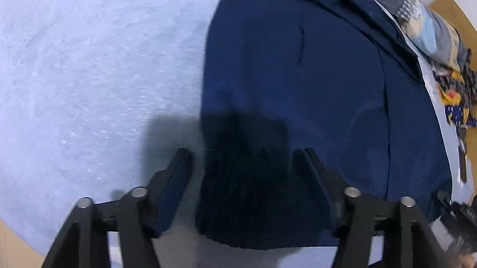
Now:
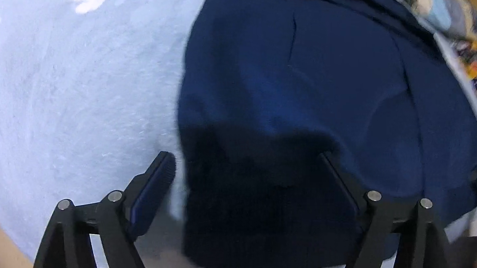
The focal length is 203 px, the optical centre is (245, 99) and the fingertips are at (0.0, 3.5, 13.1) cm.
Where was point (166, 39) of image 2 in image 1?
[186, 24]
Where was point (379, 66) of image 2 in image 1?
[366, 82]
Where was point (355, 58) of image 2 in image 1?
[349, 71]
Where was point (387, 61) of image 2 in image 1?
[374, 78]
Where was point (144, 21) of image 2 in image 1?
[164, 0]
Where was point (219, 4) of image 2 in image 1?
out of view
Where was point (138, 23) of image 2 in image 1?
[157, 1]
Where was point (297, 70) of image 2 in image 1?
[300, 73]
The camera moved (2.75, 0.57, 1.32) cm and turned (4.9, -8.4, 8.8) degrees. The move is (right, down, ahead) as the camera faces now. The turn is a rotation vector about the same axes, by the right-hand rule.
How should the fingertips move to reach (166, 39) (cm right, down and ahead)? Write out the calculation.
Same point in image 1: (186, 24)
Lens distortion: small
Without the rotation = (186, 24) rotated by (-4.9, 8.4, -8.8) degrees = (209, 52)
Disparity in x = 209 - 166 = 43 px
Pixels from centre = 209 - 245 = -36 px
Depth = (focal length × move right - pixels from centre × move ahead) / disparity = (203 × 2.75 - (-36) × 1.32) / 43 = (558.25 - (-47.52)) / 43 = 605.77 / 43 = 14.1 cm
Right of the camera ≈ -6.0 cm
Down from the camera ≈ -4.5 cm
From the fingertips = (right, down, depth) - fingertips = (-6.0, -4.5, 14.1) - (0.0, 3.5, 13.1) = (-6.0, -8.0, 1.0) cm
Would the fingertips close on that exact spot? no
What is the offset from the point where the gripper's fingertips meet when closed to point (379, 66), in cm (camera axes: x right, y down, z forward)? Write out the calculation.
Same point in image 1: (366, 82)
Lens distortion: too large to triangulate
Depth by eye ≈ 17.1 cm
Right of the camera ≈ 13.4 cm
Down from the camera ≈ -3.3 cm
From the fingertips = (right, down, depth) - fingertips = (13.4, -3.3, 17.1) - (0.0, 3.5, 13.1) = (13.4, -6.8, 4.0) cm
Would the fingertips close on that exact spot? no
